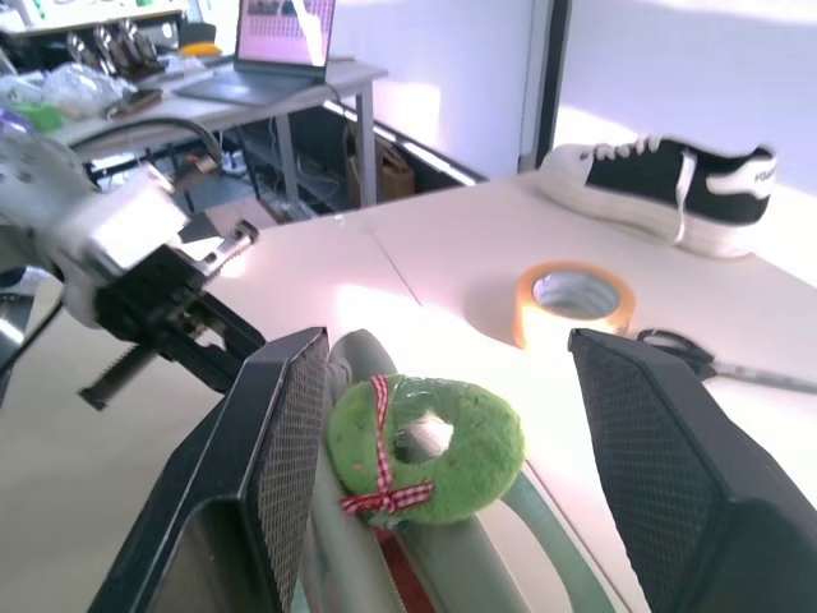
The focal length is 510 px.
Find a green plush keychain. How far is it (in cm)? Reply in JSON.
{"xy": [443, 488], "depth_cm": 17.4}
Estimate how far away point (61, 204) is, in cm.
22.4
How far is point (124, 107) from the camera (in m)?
1.08
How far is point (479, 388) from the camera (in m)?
0.19
